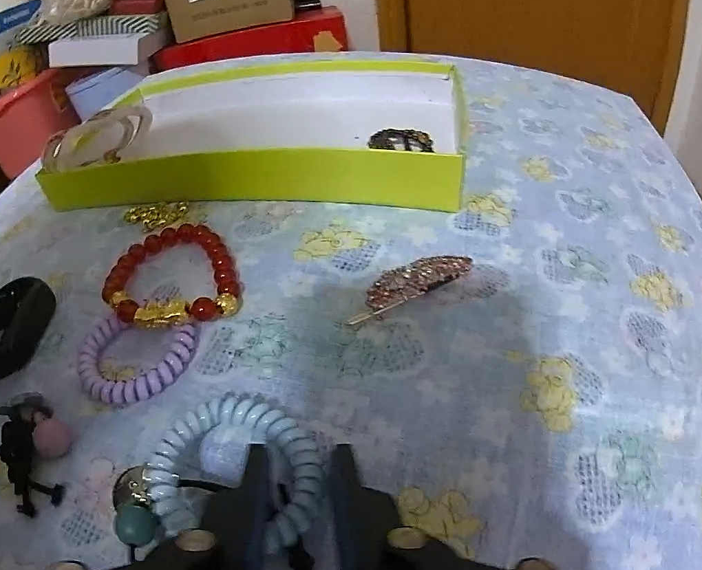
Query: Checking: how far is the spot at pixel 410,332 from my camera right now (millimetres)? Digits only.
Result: 157
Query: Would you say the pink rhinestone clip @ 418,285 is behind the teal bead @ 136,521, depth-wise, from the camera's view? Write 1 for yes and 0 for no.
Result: 1
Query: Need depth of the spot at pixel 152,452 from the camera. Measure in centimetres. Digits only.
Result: 12.6
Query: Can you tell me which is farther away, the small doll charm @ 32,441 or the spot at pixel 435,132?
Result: spot at pixel 435,132
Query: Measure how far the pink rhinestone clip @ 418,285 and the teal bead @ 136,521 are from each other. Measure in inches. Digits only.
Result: 5.2
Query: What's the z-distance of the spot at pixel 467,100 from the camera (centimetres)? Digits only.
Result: 31.3
